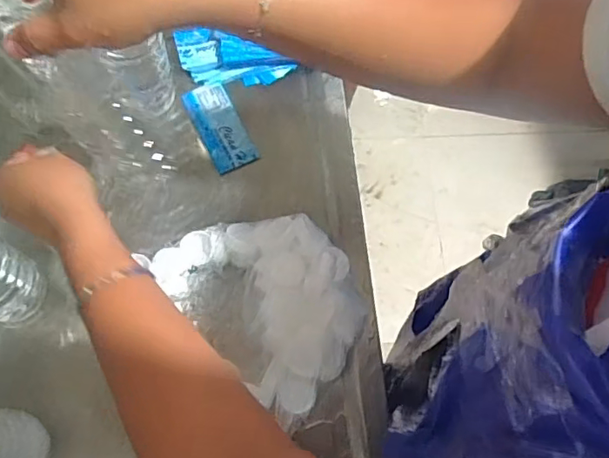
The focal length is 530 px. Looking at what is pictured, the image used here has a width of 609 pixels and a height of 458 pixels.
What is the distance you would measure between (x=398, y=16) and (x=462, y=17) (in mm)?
42

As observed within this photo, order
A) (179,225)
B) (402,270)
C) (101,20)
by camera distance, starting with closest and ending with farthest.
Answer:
(101,20) < (179,225) < (402,270)

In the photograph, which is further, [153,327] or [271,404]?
[271,404]

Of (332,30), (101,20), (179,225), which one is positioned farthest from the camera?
(179,225)

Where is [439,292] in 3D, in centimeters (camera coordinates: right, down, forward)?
(15.5, 7.5, 60.8)

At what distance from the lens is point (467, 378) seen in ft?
0.915

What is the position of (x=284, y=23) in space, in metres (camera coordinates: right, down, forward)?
(-0.012, -0.119, 0.320)

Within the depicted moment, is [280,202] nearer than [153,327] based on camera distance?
No

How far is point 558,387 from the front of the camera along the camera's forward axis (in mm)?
203

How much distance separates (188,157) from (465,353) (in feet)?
1.144

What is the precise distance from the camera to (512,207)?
58.63 inches

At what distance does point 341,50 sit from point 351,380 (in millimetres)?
275

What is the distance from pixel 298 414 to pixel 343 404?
0.132 feet

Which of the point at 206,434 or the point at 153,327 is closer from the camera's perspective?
the point at 206,434

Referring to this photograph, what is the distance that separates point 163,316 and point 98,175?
224 mm

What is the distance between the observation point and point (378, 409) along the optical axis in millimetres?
442

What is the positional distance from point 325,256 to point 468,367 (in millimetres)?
175

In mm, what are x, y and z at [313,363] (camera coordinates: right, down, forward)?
(7, 112, 426)

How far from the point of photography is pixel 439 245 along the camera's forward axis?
1.451 meters

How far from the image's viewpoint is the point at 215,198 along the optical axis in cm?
52.1

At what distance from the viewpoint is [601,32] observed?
0.953ft

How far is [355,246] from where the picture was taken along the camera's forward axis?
51.9 centimetres

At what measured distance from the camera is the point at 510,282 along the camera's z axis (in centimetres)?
25.2
